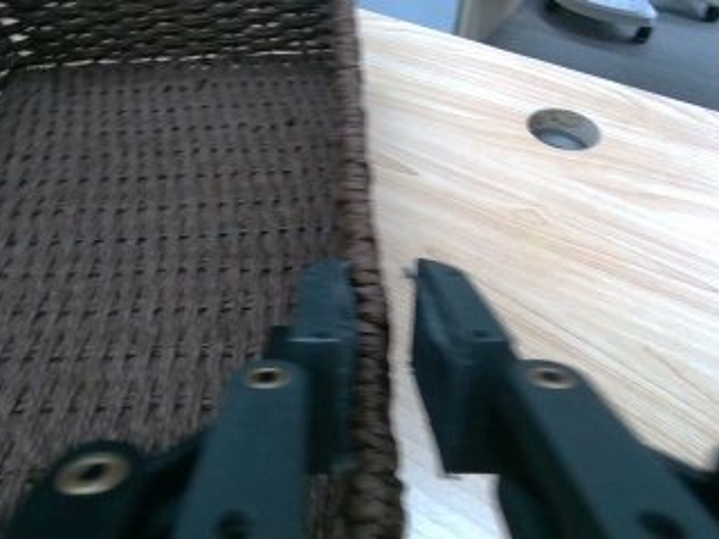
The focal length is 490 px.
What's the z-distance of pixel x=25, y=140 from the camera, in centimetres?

Approx. 30.8 cm.

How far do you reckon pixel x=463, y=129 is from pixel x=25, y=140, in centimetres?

Approx. 29.6 cm.

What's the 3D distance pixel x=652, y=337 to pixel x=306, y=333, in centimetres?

Approx. 22.6 cm.

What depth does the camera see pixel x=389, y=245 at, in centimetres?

Approx. 27.7 cm.

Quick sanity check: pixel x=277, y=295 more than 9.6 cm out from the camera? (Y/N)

Y.

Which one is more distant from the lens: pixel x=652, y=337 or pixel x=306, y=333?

Pixel x=652, y=337.

